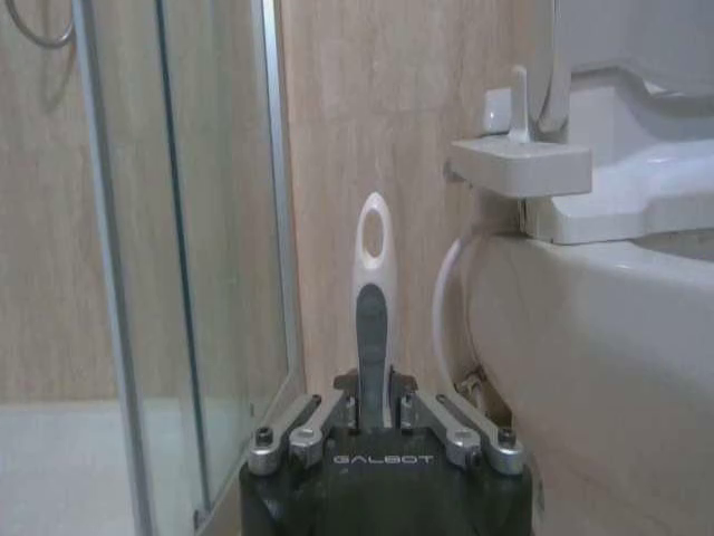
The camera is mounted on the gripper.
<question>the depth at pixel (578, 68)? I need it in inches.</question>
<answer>Close to 16.2 in.</answer>
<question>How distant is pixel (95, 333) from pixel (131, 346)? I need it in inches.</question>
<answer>approx 24.6 in</answer>
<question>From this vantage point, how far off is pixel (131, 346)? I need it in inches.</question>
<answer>Maybe 13.7 in.</answer>
